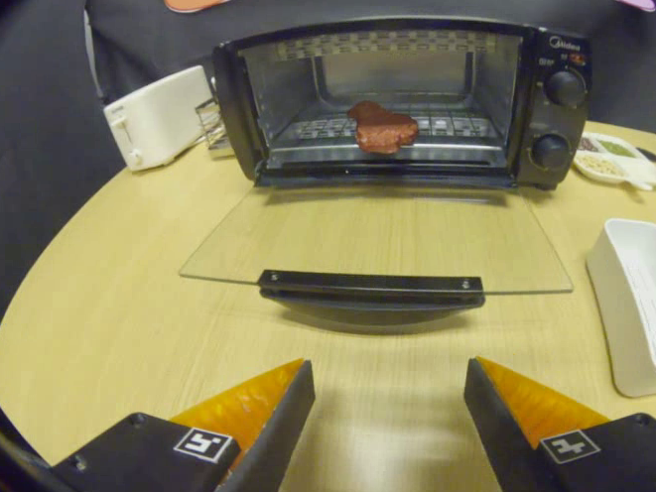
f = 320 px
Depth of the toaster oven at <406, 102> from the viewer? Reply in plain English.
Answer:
Approximately 40.8 centimeters.
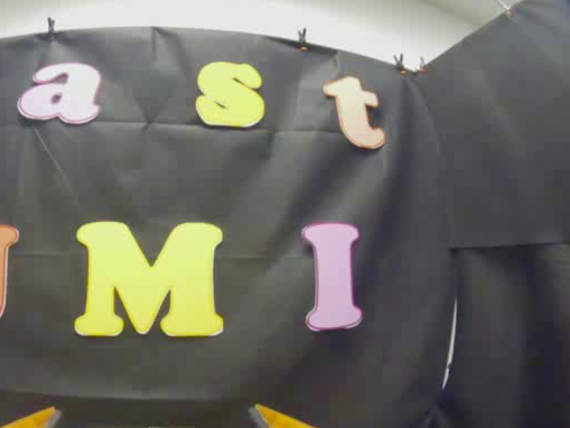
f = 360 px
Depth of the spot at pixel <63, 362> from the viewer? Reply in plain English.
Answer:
Approximately 62.5 centimeters.
